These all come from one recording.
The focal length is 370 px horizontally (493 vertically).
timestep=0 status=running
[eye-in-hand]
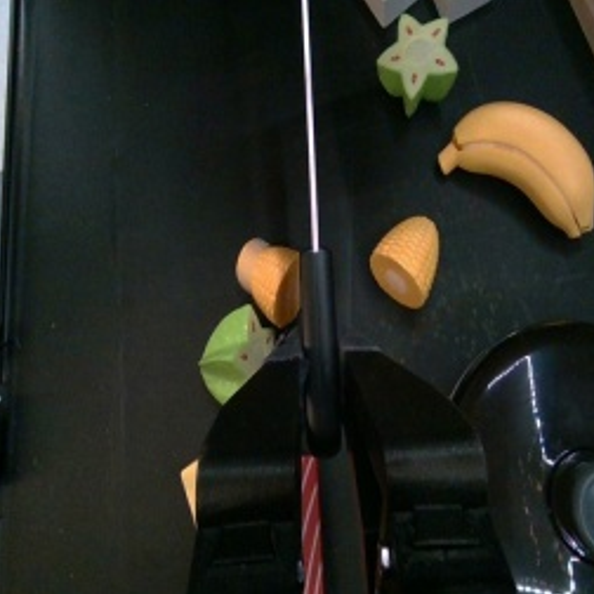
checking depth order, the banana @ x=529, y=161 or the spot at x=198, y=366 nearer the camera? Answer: the banana @ x=529, y=161
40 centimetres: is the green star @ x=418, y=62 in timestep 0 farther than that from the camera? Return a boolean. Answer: false
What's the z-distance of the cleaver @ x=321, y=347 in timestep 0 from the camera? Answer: 11.5 centimetres
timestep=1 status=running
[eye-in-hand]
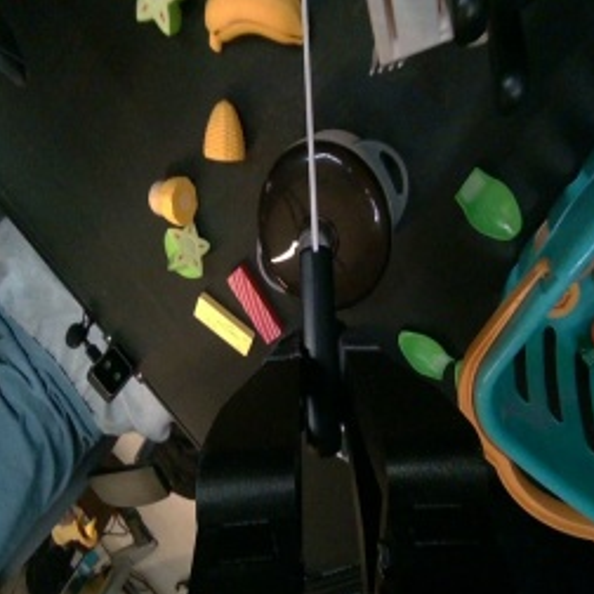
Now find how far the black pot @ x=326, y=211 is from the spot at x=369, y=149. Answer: 4.6 centimetres
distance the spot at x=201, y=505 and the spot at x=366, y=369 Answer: 5.1 centimetres
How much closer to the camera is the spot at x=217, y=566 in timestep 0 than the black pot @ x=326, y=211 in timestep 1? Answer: 21.9 centimetres
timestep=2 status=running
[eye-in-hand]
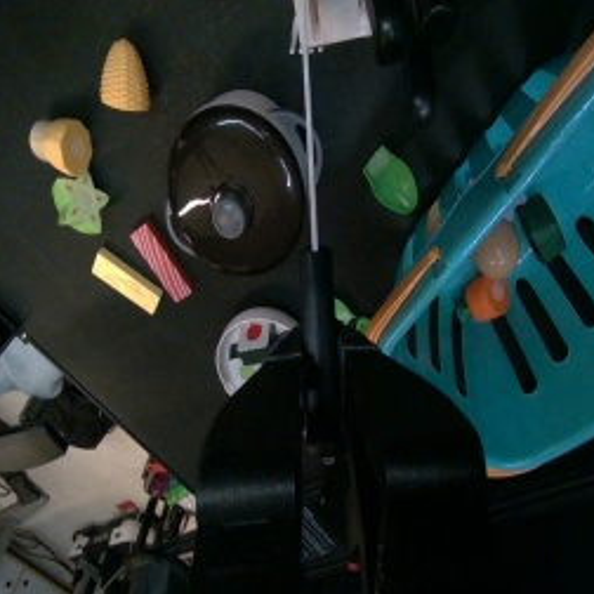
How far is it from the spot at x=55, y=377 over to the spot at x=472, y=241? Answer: 78.4 centimetres
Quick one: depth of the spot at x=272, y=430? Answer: 8.1 centimetres
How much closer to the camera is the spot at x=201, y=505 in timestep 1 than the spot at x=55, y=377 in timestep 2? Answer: 65.4 centimetres
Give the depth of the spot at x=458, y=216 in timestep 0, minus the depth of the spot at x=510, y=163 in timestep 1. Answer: -5.1 centimetres
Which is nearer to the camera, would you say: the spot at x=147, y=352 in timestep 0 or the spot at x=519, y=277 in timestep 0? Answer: the spot at x=519, y=277 in timestep 0
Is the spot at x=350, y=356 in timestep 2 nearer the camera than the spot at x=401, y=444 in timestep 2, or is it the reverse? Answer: the spot at x=401, y=444 in timestep 2
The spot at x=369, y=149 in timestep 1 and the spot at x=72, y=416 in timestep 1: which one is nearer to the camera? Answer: the spot at x=369, y=149 in timestep 1
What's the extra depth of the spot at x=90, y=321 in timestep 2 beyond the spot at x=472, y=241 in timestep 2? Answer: 24.2 centimetres
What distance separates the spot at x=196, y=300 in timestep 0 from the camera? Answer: 26.7 centimetres
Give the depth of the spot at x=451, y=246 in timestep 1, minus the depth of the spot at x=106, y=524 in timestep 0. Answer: 8.0 centimetres
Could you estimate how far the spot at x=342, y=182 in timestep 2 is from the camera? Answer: 34.4 centimetres
